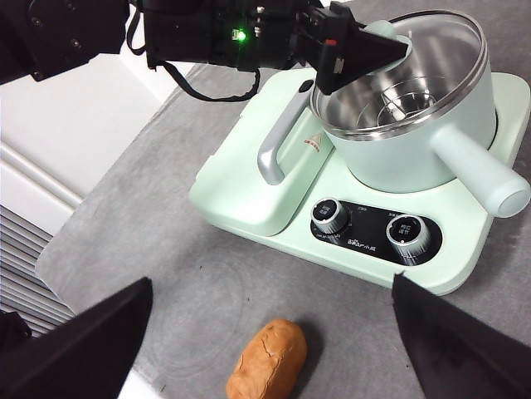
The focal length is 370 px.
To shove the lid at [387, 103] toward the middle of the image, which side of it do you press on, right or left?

right

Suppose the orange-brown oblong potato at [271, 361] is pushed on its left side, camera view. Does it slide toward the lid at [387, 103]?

yes

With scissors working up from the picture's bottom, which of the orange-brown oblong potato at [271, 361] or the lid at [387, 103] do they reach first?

the orange-brown oblong potato

